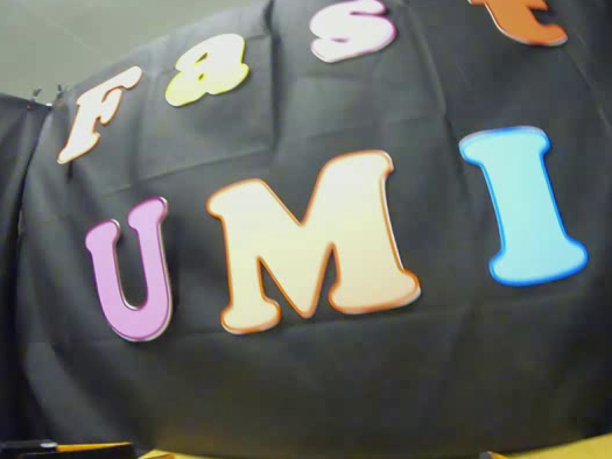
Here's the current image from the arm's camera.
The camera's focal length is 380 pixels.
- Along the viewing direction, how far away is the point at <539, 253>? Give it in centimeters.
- I'd estimate 52.6 cm.
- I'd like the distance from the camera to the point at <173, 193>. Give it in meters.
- 0.811 m.
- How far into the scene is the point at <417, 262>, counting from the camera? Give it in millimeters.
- Somewhere near 605 mm.
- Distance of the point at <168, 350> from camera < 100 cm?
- Yes.
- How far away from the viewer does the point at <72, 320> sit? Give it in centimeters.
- Roughly 88.6 cm from the viewpoint.
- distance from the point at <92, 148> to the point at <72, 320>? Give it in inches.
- Best guess: 21.7 in.
